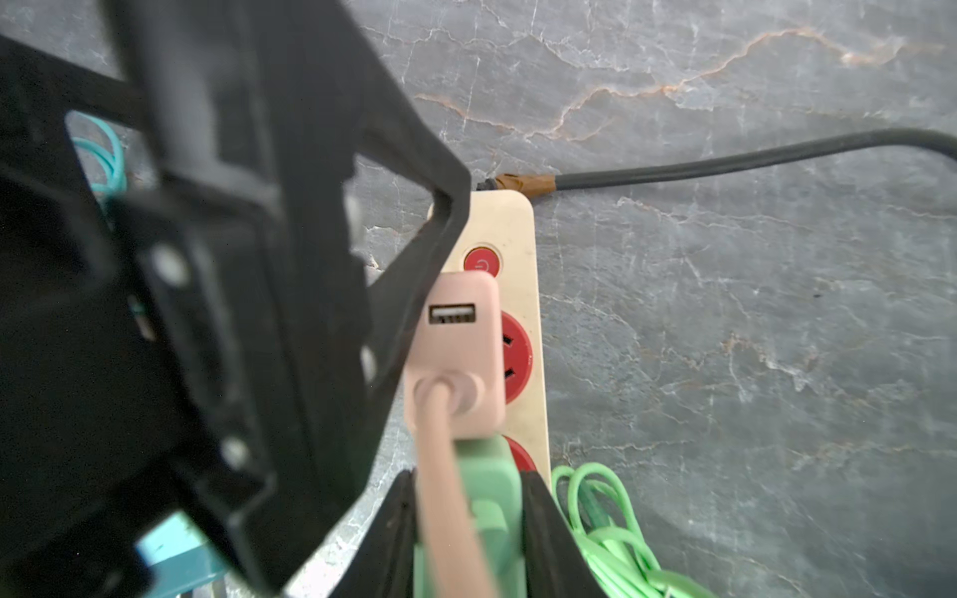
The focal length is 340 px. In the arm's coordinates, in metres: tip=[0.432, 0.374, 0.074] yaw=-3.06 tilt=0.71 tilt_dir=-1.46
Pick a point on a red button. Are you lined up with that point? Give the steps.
Red button: at (480, 260)
Spot straight below the gripper: (469, 488)
Gap right in the image ≈ 0.003 m
Gap up in the image ≈ 0.073 m
Image right, in the arm's axes = (cos(yaw), sin(yaw)) = (cos(-3.06), sin(-3.06)) = (-0.997, -0.082)
Image up, in the arm's axes = (-sin(yaw), cos(yaw)) = (0.082, -0.997)
Move = gap right * image right + gap up * image up = 0.003 * (-0.997, -0.082) + 0.073 * (0.082, -0.997) = (0.003, -0.073) m
Target = tip + move = (0.432, 0.374) + (0.003, -0.073) = (0.435, 0.301) m
Distance to move = sqrt(0.003^2 + (-0.073)^2) = 0.073 m
Lined up (within 0.02 m)? 0.073 >= 0.02, so no
